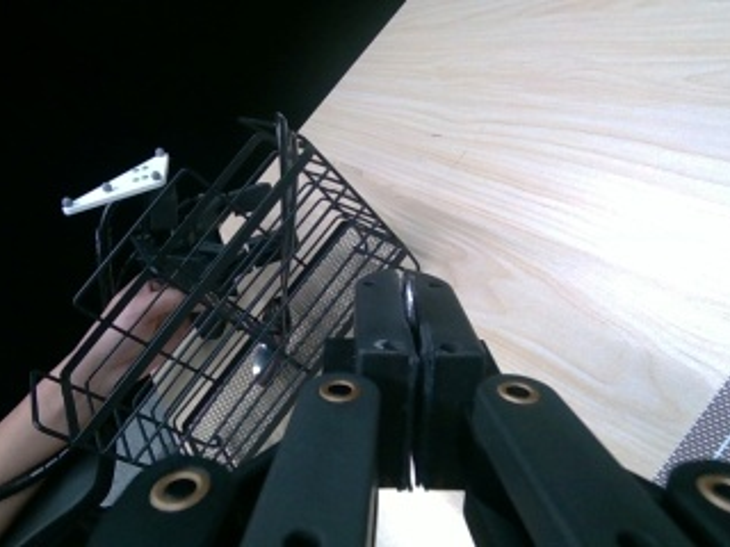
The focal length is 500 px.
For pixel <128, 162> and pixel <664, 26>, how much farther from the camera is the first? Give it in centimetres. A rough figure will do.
69 cm

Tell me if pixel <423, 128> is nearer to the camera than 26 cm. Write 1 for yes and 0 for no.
0

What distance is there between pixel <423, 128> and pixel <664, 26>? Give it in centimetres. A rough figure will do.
19 cm

